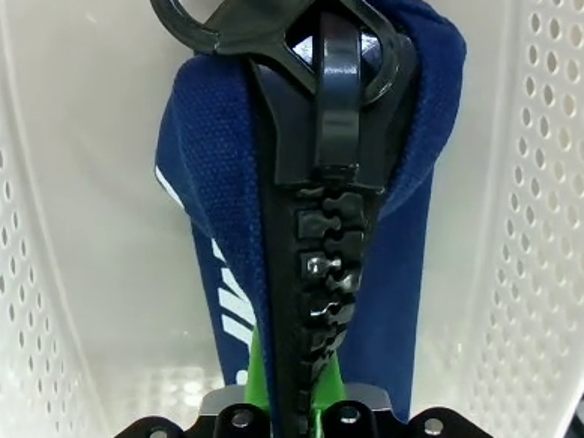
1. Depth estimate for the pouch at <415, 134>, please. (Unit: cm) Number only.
9.4
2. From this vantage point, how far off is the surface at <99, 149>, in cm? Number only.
18.1
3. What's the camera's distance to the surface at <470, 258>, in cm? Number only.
22.6
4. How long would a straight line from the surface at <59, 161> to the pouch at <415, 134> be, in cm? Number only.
13.6
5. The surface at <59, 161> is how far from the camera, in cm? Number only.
18.1
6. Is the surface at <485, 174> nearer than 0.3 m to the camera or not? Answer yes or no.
yes
